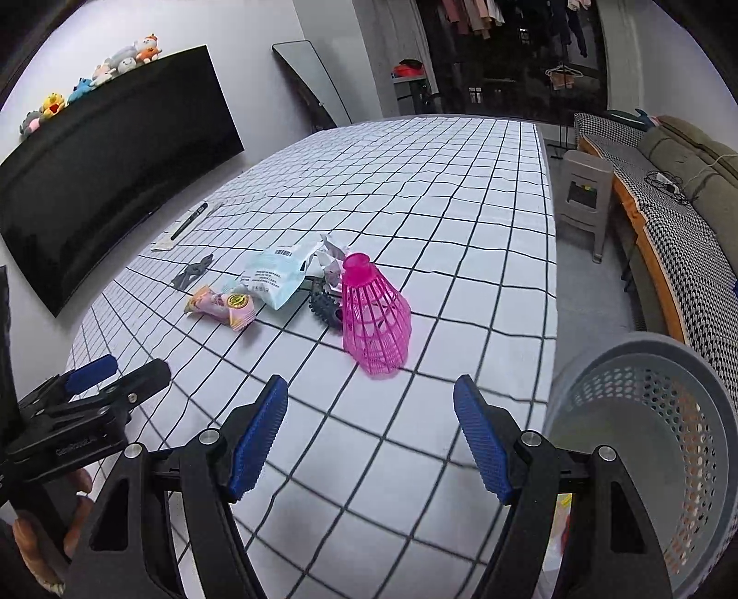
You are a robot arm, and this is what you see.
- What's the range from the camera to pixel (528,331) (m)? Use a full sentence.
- Relative to the camera, pixel (528,331) sits at a depth of 0.175 metres.
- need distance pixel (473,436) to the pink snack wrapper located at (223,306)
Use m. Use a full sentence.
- Pixel (473,436) and the pink snack wrapper located at (223,306) sit about 0.224 metres from each other.
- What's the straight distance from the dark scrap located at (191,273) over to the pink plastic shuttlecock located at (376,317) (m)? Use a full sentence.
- A string stretched from the dark scrap located at (191,273) to the pink plastic shuttlecock located at (376,317) would measure 0.305 metres.
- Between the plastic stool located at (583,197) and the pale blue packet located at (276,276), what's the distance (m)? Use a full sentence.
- The distance separating the plastic stool located at (583,197) and the pale blue packet located at (276,276) is roughly 1.568 metres.
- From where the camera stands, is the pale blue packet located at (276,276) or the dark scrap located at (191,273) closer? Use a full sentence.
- Checking the pale blue packet located at (276,276) against the dark scrap located at (191,273), the one with less depth is the pale blue packet.
